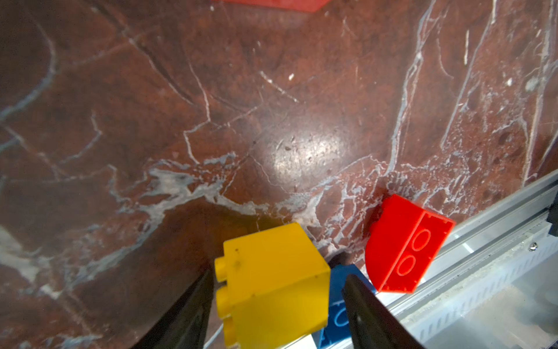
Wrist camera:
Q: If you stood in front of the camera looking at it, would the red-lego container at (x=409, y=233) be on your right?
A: no
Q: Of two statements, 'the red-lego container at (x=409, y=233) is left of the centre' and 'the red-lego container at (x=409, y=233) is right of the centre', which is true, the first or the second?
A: the second
